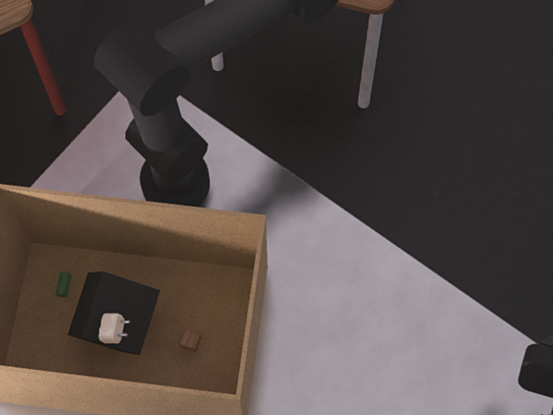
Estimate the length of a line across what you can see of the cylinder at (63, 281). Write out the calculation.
Actual size ≈ 3.9 cm
Edge pixels: (60, 297), (65, 272)
Apparent size = √((65 − 60)² + (297 − 272)²) = 25 px
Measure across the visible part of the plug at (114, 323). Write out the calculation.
Actual size ≈ 4.2 cm
Edge pixels: (111, 343), (117, 313)
Apparent size = √((117 − 111)² + (343 − 313)²) = 31 px
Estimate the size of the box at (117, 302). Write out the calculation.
Actual size ≈ 9.9 cm
Edge pixels: (103, 345), (125, 279)
Apparent size = √((125 − 103)² + (345 − 279)²) = 70 px
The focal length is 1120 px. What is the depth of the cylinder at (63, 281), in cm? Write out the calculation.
Depth = focal length × actual size / apparent size = 1120 × 3.9 / 25 = 174.7 cm
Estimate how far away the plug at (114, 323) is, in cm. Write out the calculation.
Depth = focal length × actual size / apparent size = 1120 × 4.2 / 31 = 151.7 cm
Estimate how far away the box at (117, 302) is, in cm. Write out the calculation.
Depth = focal length × actual size / apparent size = 1120 × 9.9 / 70 = 158.4 cm
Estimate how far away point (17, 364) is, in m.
1.688
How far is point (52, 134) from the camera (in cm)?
275.4
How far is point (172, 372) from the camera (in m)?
1.682
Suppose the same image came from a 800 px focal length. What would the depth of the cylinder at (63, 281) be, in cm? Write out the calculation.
Depth = focal length × actual size / apparent size = 800 × 3.9 / 25 = 124.8 cm
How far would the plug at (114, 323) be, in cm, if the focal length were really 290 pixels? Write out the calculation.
Depth = focal length × actual size / apparent size = 290 × 4.2 / 31 = 39.3 cm
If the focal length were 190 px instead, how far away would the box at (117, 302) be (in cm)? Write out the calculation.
Depth = focal length × actual size / apparent size = 190 × 9.9 / 70 = 26.9 cm
